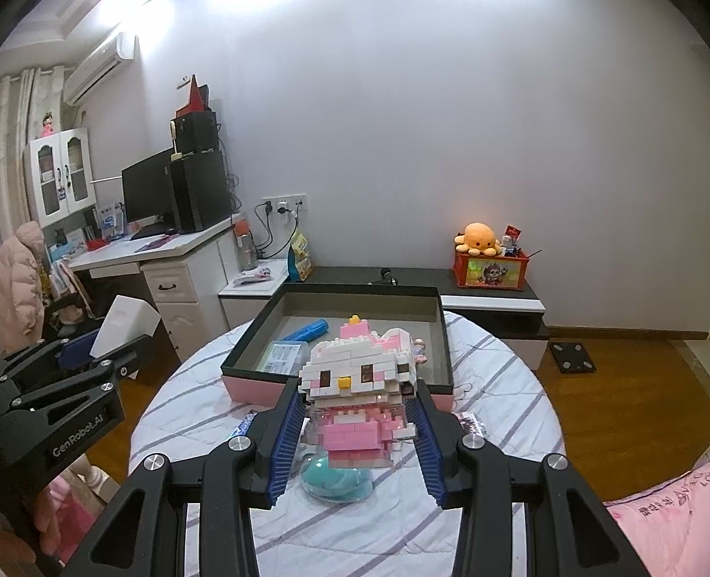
Query: Along the viewing direction, how far away is the teal round toy located at x=336, y=479? Answer in a sentence.
Result: The image puts the teal round toy located at x=336, y=479 at a depth of 228 mm.
Query: quick check: the blue tube located at x=307, y=331 or pixel x=297, y=167 closer to cam? Answer in a sentence.
Result: Between the blue tube located at x=307, y=331 and pixel x=297, y=167, the lens is nearest to the blue tube located at x=307, y=331.
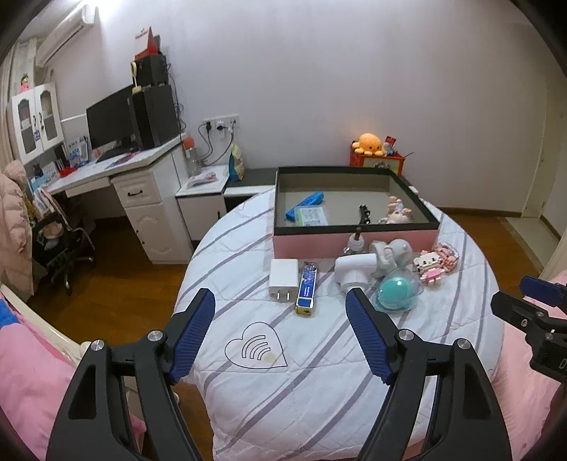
Query: Along the viewing direction, how far away is the white charger located at x=282, y=275? Answer in a sentence.
Result: The image puts the white charger located at x=282, y=275 at a depth of 284 mm.
Query: quick check: the monitor located at x=110, y=117 or the blue slim box located at x=307, y=292 closer to cam? Answer in a sentence.
Result: Between the monitor located at x=110, y=117 and the blue slim box located at x=307, y=292, the lens is nearest to the blue slim box.
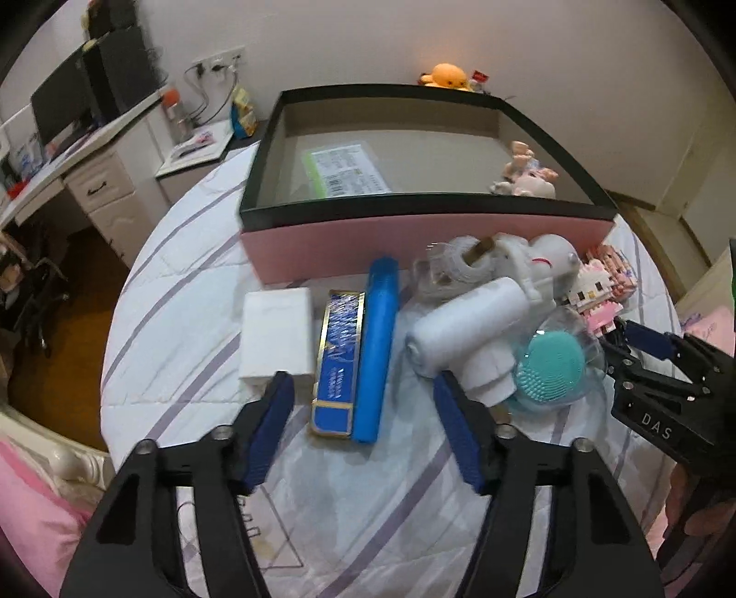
Query: Along the viewing direction, how far away is the blue case located at x=337, y=364? Answer in a sentence.
Result: The image puts the blue case located at x=337, y=364 at a depth of 136 mm.
Query: quick check: pixel x=310, y=146 or the blue tube located at x=377, y=345 closer to cam? Answer in a sentence.
Result: Between pixel x=310, y=146 and the blue tube located at x=377, y=345, the lens is nearest to the blue tube located at x=377, y=345.
